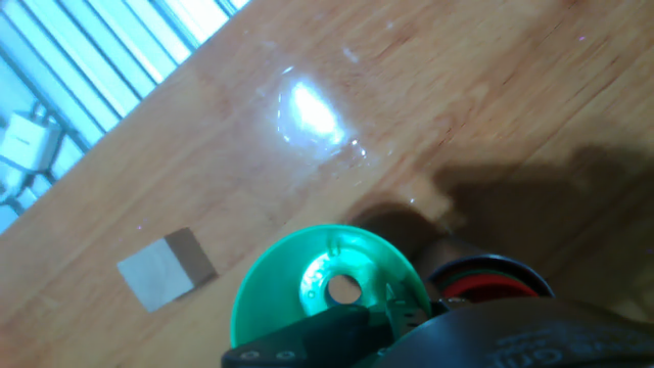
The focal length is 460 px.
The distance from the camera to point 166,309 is 44 cm.
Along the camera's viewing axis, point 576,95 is 39 cm out.
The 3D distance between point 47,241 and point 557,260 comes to 47 cm.
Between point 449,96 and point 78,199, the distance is 35 cm.
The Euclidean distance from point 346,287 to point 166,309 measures 17 cm.
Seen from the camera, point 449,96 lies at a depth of 40 cm.
